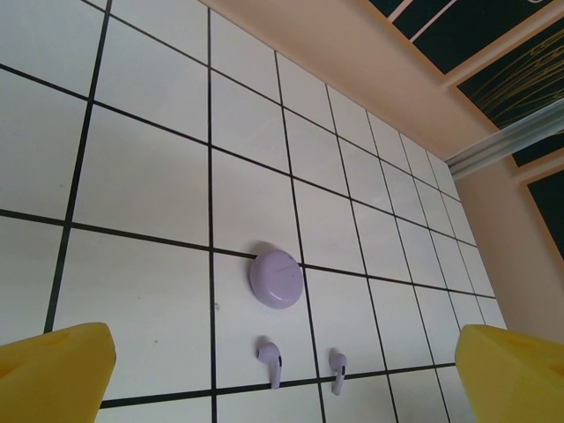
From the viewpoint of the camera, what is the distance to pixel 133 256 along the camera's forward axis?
0.229 metres

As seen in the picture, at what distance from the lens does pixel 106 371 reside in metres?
0.092

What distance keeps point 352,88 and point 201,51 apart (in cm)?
29.3

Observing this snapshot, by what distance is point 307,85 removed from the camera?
0.484m

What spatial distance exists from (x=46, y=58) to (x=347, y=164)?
1.124 feet

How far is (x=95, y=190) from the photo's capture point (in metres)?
0.230

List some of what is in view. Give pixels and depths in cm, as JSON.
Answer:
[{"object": "closed lilac case", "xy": [275, 278], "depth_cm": 27.6}]

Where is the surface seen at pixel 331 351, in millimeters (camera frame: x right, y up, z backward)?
(46, -124, -312)

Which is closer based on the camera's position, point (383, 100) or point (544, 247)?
point (383, 100)

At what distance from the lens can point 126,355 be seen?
203mm

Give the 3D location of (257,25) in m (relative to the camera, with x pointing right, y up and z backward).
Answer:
(-0.030, 0.250, -0.462)

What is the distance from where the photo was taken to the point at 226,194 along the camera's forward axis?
30.5cm

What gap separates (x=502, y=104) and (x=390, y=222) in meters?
0.391

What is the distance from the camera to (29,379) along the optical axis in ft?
0.210

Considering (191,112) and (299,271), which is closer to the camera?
(299,271)

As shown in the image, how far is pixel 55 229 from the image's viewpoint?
0.672 ft

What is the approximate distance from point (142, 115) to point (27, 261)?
0.142 metres

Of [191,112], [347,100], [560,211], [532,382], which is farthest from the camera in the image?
[560,211]
